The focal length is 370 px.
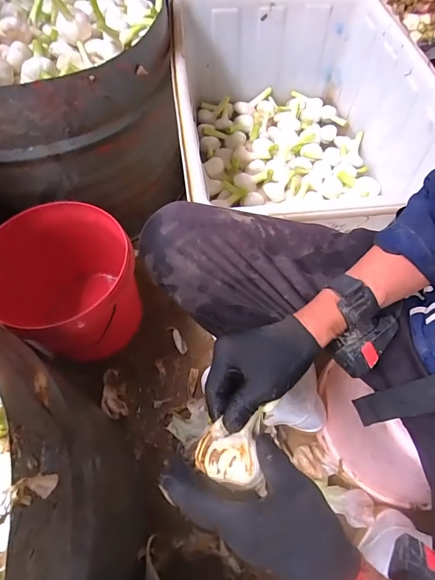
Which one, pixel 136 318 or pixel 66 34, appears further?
pixel 136 318

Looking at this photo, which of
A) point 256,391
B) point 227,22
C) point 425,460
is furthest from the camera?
point 227,22

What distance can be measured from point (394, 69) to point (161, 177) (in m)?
0.589

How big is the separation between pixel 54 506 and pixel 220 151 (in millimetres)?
866

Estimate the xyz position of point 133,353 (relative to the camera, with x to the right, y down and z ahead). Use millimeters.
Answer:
(-190, 143, 855)

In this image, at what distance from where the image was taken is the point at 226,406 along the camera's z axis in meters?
0.340

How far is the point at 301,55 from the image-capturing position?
0.982 metres

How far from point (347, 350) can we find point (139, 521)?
52.2cm

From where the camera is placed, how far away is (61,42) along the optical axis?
68.8cm

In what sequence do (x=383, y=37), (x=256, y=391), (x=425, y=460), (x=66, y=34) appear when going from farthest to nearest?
(x=383, y=37)
(x=66, y=34)
(x=425, y=460)
(x=256, y=391)

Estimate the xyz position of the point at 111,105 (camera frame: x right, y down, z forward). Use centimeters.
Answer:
(-18.9, -33.1, 64.8)

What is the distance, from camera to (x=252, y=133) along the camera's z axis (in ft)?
3.308

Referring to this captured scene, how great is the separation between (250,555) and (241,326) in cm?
24.5

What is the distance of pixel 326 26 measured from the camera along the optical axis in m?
0.896

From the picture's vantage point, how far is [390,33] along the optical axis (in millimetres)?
736

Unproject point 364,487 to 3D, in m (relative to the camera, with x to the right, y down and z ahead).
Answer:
(0.257, 0.342, 0.648)

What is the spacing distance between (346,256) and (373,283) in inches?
4.26

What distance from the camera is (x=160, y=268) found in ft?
1.414

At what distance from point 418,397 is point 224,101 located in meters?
0.966

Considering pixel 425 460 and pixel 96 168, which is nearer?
pixel 425 460

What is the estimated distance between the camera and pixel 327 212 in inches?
20.33

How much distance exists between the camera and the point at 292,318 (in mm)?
346
